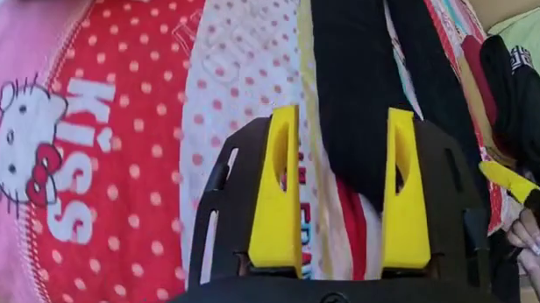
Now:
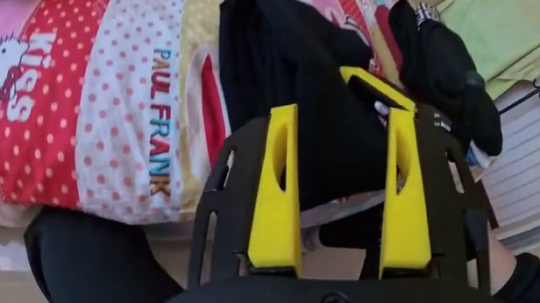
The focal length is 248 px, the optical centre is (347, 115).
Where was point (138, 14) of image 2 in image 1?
[243, 54]
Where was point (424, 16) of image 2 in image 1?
[520, 60]
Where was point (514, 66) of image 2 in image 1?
out of view
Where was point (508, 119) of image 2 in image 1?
out of view
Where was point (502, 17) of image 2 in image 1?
out of view
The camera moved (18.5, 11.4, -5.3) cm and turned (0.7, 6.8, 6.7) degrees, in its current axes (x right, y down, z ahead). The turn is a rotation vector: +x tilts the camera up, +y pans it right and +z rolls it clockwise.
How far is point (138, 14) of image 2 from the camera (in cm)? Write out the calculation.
Same point in image 1: (243, 54)
Lens distortion: too large to triangulate
Depth by eye ≈ 29.3 cm
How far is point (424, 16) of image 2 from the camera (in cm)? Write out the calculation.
Same point in image 1: (520, 60)
Lens distortion: too large to triangulate
Depth by eye ≈ 77.0 cm
